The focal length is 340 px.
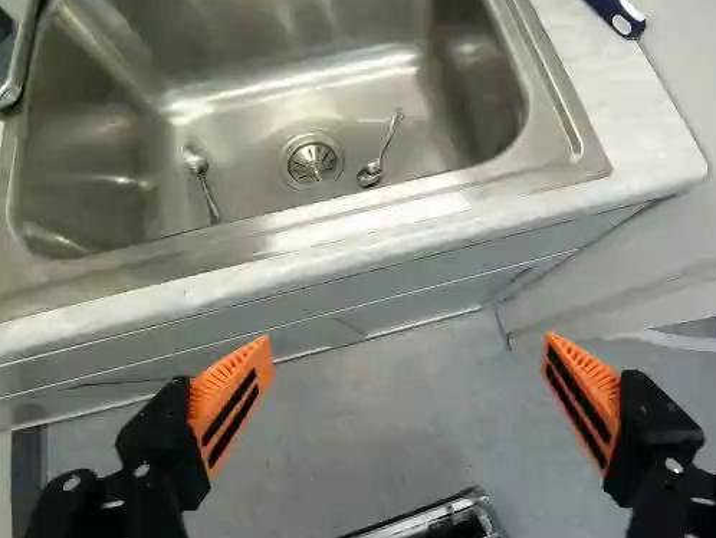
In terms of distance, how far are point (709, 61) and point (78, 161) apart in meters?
0.67

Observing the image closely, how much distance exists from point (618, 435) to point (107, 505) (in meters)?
0.16

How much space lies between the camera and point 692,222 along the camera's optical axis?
303mm

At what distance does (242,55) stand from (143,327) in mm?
474

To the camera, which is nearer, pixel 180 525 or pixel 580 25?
pixel 180 525

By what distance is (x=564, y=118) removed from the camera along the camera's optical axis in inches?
12.34

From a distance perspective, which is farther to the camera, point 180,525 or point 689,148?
point 689,148

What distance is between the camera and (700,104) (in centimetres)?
27.1

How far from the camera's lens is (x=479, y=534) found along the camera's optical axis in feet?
2.83

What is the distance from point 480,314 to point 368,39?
2.811 ft

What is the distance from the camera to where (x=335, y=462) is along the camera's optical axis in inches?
41.94

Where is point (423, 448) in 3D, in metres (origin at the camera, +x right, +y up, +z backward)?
(0.200, -0.543, -1.036)

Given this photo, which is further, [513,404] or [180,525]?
[513,404]

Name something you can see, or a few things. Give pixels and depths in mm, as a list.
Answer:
- drain [312,160]: 593 mm
- gray floor [391,409]: 1082 mm

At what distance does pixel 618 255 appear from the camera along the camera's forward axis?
16.63 inches

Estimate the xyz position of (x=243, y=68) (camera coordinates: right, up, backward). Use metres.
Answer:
(-0.190, 0.339, -0.606)

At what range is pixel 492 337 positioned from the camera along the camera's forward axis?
42.95 inches

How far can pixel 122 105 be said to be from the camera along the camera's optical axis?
1.734 ft
